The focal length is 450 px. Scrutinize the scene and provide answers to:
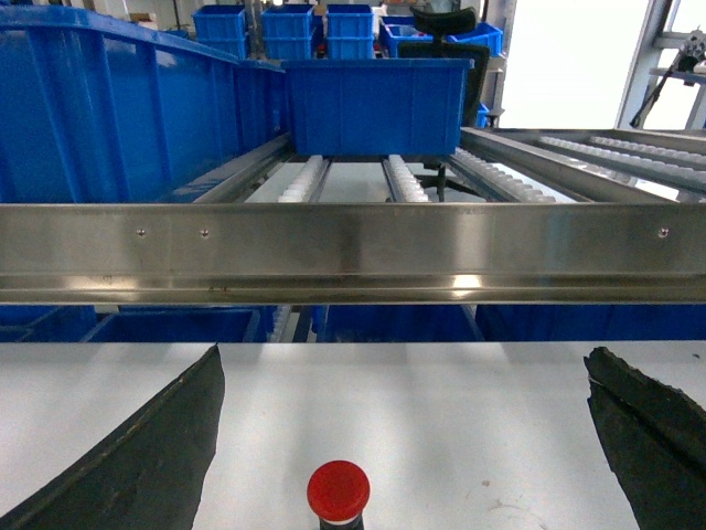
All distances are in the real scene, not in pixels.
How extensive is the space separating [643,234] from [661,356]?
171 mm

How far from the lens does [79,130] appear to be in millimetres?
369

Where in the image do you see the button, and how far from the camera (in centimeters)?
(337, 490), 26.6 centimeters

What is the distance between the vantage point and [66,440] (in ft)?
1.251

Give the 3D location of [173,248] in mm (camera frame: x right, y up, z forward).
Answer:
(-167, 23, 393)

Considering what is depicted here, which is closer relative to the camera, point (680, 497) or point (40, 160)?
point (680, 497)

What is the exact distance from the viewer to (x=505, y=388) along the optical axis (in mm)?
439

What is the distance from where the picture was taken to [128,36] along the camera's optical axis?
1.295 feet

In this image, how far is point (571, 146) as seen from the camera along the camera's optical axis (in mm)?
1092

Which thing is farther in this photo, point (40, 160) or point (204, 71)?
point (204, 71)

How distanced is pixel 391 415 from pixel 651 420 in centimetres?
34.3

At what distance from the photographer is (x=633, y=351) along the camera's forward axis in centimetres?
48.9

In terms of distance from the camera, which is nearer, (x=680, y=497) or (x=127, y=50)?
(x=680, y=497)

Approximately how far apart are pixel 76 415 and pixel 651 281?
544 mm

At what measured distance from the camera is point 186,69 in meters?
0.553

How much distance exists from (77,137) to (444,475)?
41.0cm

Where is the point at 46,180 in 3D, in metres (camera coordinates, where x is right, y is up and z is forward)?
(-0.270, 0.081, 0.379)

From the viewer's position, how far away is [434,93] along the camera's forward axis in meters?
0.831
